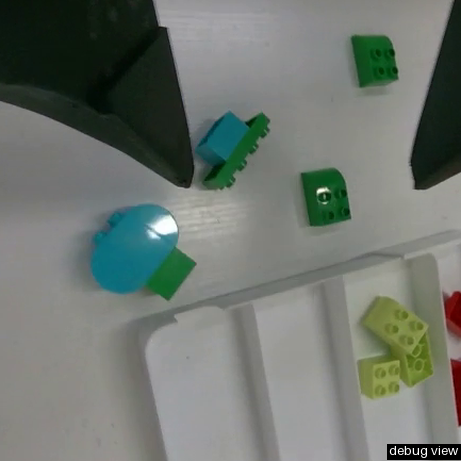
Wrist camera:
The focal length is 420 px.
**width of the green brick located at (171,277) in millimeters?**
18

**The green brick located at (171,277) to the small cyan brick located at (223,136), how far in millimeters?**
104

